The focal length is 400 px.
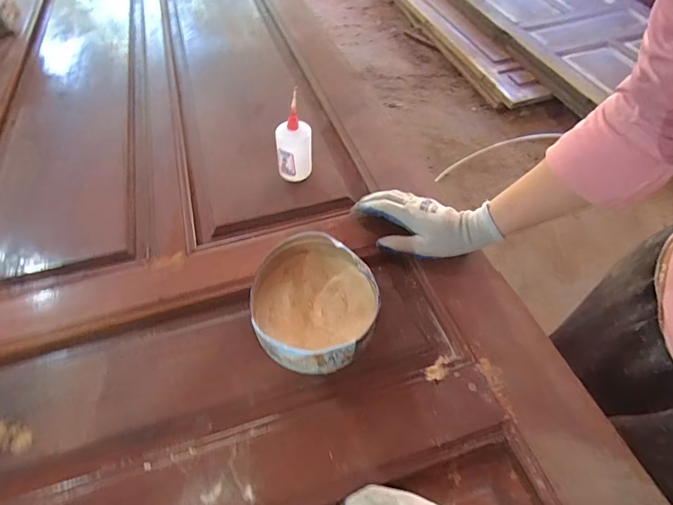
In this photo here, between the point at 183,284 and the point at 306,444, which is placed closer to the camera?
the point at 306,444

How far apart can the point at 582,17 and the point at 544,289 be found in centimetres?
158.1

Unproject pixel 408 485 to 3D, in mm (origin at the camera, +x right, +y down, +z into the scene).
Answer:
(66, 220, 407)

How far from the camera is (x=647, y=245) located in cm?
54.5

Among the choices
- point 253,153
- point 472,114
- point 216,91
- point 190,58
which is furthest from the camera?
point 472,114

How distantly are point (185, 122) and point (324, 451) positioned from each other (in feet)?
2.021

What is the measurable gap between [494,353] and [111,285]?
485 millimetres

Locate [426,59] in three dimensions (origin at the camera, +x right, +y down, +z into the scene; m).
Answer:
(0.512, -1.121, 2.264)

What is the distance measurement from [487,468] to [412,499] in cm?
9.5

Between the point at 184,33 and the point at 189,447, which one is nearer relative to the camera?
the point at 189,447

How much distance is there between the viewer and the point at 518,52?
1988 mm

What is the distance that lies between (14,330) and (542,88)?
6.950 ft

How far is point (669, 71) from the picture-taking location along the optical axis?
283 millimetres

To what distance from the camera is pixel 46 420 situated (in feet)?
1.374

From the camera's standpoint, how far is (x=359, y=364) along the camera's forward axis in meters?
0.471

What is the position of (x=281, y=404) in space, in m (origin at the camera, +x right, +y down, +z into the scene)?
(-0.063, 0.165, 0.445)

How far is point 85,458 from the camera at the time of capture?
40.0 cm

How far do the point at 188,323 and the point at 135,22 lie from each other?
0.943m

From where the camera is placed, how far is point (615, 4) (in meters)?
2.055

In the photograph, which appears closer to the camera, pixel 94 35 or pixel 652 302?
pixel 652 302

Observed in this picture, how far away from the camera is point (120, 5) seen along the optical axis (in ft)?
3.928

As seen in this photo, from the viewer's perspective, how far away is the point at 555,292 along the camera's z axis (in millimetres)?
1373

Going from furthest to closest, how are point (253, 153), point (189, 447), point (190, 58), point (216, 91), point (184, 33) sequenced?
point (184, 33) > point (190, 58) > point (216, 91) > point (253, 153) > point (189, 447)
